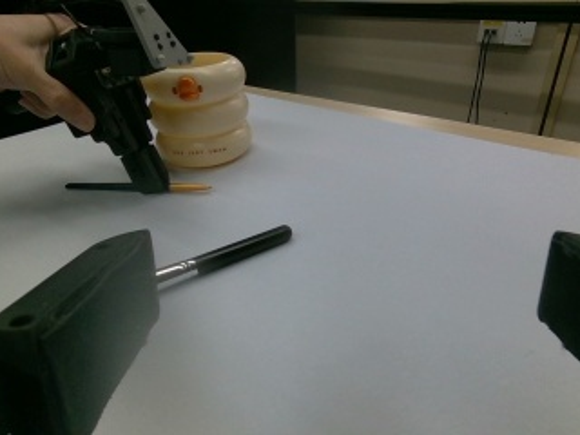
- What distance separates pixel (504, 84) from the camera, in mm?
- The depth is 1326 millimeters.
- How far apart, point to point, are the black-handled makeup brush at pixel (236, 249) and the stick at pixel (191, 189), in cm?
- Just about 11.6 centimeters.
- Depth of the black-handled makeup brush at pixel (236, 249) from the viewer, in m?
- It's roughly 0.274 meters from the lens.
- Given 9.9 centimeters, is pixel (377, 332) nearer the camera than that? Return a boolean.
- false
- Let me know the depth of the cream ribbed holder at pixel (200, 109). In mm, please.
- Around 374 millimeters.
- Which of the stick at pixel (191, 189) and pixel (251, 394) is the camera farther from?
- I'd go with the stick at pixel (191, 189).
